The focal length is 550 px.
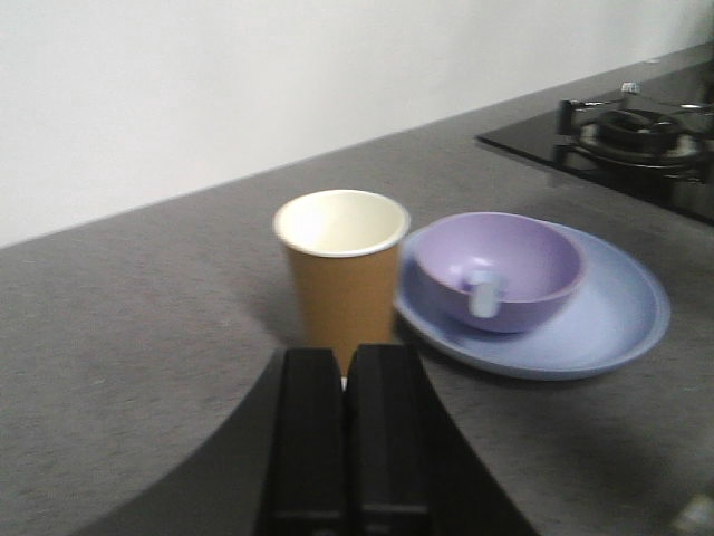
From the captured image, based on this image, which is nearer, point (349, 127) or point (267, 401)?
point (267, 401)

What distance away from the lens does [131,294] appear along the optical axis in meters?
0.531

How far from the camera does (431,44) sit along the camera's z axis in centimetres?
85.2

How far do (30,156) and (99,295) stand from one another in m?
0.188

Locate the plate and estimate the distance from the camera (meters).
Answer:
(619, 324), 0.450 meters

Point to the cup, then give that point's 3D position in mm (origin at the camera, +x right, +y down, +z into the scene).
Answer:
(340, 280), at (-2, 22, 349)

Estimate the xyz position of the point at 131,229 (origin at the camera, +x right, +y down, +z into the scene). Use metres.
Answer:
(-0.246, -0.019, 0.640)

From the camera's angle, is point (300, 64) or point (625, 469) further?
point (300, 64)

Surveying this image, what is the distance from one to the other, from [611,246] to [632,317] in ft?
0.302

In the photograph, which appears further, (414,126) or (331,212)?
(414,126)

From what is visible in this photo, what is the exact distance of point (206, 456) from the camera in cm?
8.0

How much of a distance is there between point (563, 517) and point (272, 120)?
1.908 feet

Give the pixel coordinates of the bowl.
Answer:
(508, 262)

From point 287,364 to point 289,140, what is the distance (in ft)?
2.269

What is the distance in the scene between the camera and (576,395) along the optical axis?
0.400m

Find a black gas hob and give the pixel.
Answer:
(636, 134)

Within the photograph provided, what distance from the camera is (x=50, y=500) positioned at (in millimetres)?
342

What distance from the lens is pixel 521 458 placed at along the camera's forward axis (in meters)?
0.356

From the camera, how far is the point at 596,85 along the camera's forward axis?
1060 mm

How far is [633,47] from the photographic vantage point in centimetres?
117.3

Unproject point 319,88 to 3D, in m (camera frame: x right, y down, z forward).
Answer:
(-0.034, -0.219, 0.769)
